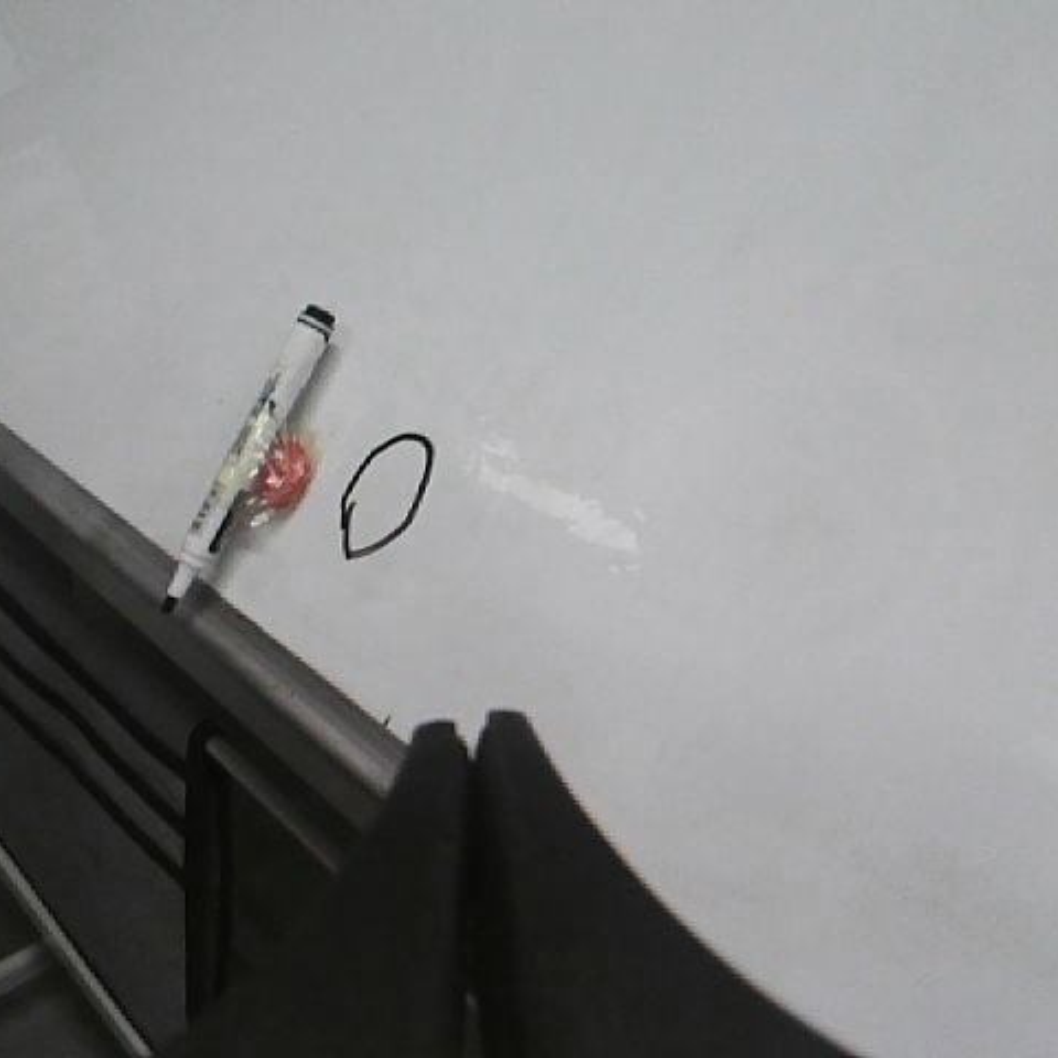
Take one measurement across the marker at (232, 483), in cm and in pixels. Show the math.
True span ≈ 14.0 cm
Edge pixels: (165, 612), (324, 310)
Span in pixels = √((324 - 165)² + (612 - 310)²) = 341 px
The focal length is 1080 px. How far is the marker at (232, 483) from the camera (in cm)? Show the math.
Distance = focal length × true span / span in pixels = 1080 × 14.0 / 341 = 44.3 cm
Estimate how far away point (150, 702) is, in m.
0.59
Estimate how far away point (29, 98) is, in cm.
65.4
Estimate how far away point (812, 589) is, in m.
0.32
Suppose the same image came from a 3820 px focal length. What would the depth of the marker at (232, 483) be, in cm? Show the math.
Distance = focal length × true span / span in pixels = 3820 × 14.0 / 341 = 156.8 cm
